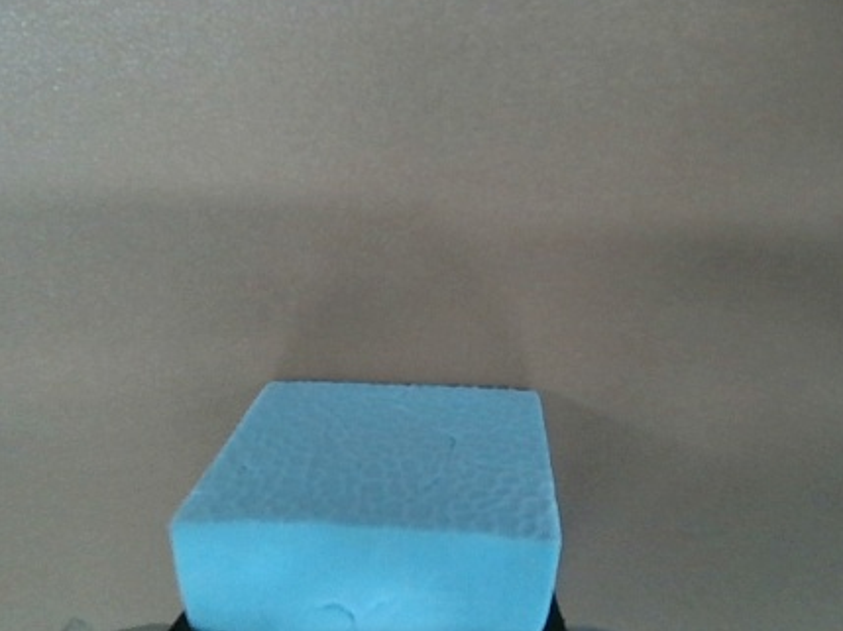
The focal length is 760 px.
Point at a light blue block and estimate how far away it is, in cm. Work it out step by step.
Location: (366, 541)
Edges: (179, 587), (553, 587)
Size in the image = 553 − 179 = 374 px
Real size ≈ 5.8 cm
Distance = focal length × real size ÷ size in the image = 760 × 5.8 ÷ 374 = 11.8 cm
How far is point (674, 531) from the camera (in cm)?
17.4
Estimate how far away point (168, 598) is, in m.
0.185
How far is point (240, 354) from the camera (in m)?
0.168
